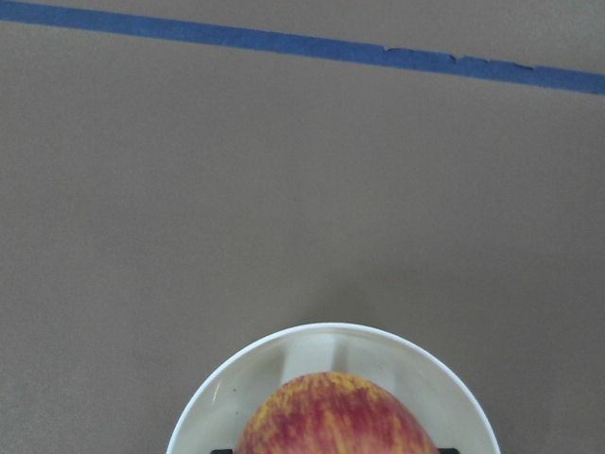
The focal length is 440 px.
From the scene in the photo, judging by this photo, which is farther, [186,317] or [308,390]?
[186,317]

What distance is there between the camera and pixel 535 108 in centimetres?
19.9

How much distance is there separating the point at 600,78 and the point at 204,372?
0.732ft

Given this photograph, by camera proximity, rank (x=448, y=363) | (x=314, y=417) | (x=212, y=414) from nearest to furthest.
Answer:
(x=314, y=417) → (x=212, y=414) → (x=448, y=363)

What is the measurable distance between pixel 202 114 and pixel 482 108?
127 millimetres

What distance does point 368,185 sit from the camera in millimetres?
198

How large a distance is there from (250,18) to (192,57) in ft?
0.106

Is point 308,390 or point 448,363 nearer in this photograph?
point 308,390

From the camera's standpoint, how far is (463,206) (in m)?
0.198

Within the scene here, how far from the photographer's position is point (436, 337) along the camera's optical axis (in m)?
0.195

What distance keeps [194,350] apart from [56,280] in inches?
2.77

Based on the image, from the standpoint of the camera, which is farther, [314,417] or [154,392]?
[154,392]

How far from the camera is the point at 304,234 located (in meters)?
0.198

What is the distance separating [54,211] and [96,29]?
3.40 inches

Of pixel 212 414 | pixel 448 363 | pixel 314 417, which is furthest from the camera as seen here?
pixel 448 363

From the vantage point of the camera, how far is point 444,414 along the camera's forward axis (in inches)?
7.01

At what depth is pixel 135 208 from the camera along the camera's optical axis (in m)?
0.200

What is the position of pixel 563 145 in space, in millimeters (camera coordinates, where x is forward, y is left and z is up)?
(198, -118, 38)

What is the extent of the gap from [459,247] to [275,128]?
0.099m

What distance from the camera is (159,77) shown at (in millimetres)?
202

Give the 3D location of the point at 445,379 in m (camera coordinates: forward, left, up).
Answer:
(0.170, -0.055, -0.058)

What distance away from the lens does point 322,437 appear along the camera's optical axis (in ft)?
0.415

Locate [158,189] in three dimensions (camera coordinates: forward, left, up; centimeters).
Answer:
(20.0, 6.6, 1.8)
